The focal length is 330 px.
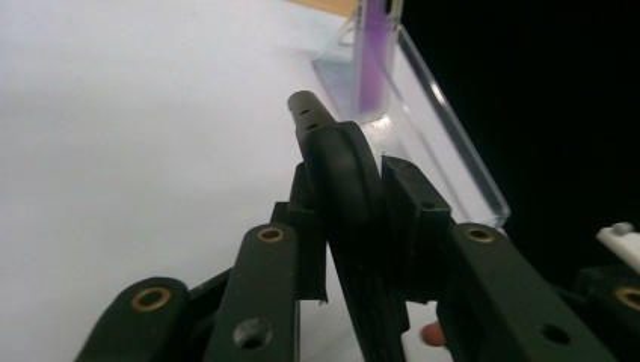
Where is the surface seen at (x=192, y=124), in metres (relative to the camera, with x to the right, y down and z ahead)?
(-0.095, -0.042, 0.243)

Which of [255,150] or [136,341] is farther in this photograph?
[255,150]

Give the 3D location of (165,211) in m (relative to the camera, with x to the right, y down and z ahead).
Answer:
(-0.097, 0.019, 0.204)

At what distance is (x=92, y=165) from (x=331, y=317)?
18.9 centimetres

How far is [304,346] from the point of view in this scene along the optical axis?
223 mm

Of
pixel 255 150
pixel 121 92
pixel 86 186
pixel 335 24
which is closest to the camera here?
pixel 86 186

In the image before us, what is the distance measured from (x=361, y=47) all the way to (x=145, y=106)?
0.212 m

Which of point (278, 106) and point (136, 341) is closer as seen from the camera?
point (136, 341)

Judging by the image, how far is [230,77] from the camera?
0.287m

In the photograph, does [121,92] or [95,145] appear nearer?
[95,145]

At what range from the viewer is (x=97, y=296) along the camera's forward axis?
16.5cm

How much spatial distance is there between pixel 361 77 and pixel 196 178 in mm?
209

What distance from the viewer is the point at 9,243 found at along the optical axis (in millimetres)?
154

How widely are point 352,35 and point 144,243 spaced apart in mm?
285

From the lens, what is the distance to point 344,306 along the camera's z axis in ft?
0.846

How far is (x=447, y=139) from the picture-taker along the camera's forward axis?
0.503 meters

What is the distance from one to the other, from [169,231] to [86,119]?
8.5 cm

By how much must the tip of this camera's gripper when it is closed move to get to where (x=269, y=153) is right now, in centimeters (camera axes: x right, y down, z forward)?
(-5.3, -2.6, 16.6)

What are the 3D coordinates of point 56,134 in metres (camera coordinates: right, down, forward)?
(-0.150, -0.026, 0.185)

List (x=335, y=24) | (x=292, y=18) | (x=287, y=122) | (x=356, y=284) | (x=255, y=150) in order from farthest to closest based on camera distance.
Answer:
(x=335, y=24) → (x=292, y=18) → (x=287, y=122) → (x=255, y=150) → (x=356, y=284)

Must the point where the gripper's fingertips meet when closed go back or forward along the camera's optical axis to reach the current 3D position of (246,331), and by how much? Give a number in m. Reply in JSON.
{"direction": "back", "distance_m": 0.061}

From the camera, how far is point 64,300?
15.7 centimetres

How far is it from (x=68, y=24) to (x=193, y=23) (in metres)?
0.097

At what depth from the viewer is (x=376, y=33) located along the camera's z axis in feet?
1.166

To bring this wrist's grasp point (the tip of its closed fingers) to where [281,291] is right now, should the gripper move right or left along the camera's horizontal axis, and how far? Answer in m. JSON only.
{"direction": "left", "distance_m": 0.017}

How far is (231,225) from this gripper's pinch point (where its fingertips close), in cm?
13.9

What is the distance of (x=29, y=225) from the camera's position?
6.32 inches
